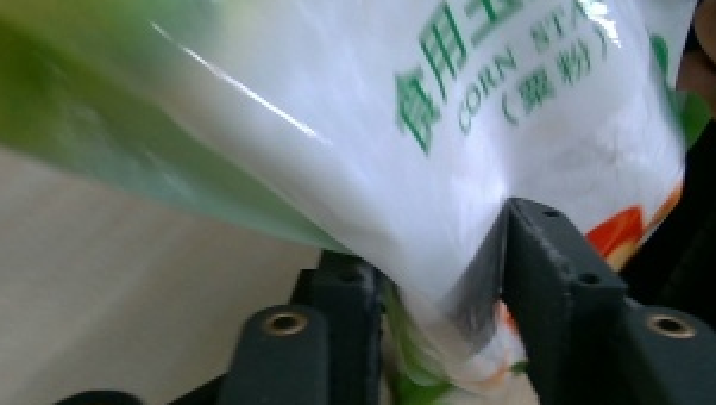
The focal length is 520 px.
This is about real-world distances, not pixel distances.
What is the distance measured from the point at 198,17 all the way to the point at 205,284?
0.107 metres

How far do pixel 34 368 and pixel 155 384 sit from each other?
0.085 ft

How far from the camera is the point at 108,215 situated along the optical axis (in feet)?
0.508

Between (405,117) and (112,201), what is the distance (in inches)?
4.35

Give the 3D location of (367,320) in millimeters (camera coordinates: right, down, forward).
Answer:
(2, 18, 79)

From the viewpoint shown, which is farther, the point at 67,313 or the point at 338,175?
the point at 67,313

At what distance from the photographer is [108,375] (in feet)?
0.417

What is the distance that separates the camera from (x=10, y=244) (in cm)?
13.7

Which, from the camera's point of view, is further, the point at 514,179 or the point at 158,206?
the point at 158,206

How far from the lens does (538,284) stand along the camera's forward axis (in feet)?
0.271

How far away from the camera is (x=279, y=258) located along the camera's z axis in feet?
0.578

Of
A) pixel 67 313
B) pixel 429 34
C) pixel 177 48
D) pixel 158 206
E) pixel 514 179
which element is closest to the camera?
pixel 177 48

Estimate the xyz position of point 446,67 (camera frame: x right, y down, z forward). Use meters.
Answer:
(0.015, -0.023, 0.087)

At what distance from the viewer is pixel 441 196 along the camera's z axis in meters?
0.090

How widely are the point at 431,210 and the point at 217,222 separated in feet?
0.339

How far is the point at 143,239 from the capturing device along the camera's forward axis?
0.511 feet

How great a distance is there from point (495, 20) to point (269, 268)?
0.111 metres

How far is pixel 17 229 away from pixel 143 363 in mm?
48

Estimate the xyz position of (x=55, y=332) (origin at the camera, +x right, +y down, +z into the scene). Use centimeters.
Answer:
(-7.2, 3.1, 12.8)

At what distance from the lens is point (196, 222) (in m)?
0.169

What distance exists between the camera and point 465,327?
9.8 cm

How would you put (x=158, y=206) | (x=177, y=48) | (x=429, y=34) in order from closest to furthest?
(x=177, y=48), (x=429, y=34), (x=158, y=206)

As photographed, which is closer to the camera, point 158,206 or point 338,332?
point 338,332
